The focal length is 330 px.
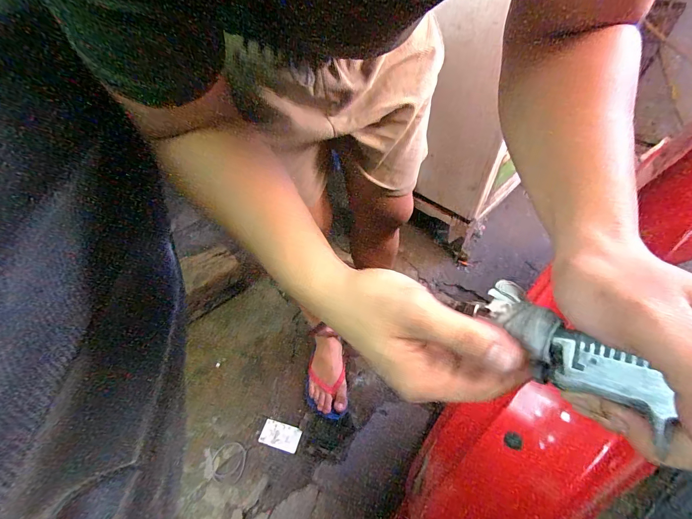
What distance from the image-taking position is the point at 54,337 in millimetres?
286

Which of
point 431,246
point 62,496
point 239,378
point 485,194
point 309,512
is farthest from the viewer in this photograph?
point 431,246

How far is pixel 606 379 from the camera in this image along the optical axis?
0.164m

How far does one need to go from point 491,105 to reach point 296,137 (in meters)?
0.704

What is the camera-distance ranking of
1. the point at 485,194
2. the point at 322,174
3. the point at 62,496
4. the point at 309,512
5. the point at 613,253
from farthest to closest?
the point at 485,194 → the point at 309,512 → the point at 322,174 → the point at 62,496 → the point at 613,253

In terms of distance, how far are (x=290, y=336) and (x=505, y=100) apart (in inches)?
35.97

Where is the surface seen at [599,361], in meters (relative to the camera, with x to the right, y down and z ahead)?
(0.127, 0.051, 0.168)

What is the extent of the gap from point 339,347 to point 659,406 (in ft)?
2.860

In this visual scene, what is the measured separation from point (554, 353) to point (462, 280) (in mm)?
1142

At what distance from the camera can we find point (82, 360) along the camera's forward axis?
310 millimetres

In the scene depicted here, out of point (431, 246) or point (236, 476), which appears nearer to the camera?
point (236, 476)

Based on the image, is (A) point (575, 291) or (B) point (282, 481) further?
(B) point (282, 481)

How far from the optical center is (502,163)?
1075mm

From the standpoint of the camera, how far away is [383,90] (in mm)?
535

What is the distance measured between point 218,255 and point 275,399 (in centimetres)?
48.4

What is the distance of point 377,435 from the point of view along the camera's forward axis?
35.57 inches

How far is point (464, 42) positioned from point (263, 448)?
3.884 feet

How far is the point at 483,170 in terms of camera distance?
1.048 meters

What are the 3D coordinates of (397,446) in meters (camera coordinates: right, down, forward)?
(0.136, 0.495, 0.886)

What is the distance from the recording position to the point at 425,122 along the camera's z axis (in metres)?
0.624

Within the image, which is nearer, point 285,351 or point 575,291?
point 575,291

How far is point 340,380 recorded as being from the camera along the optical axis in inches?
36.74

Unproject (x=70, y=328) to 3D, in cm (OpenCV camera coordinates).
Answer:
(-24.9, 6.3, 30.2)
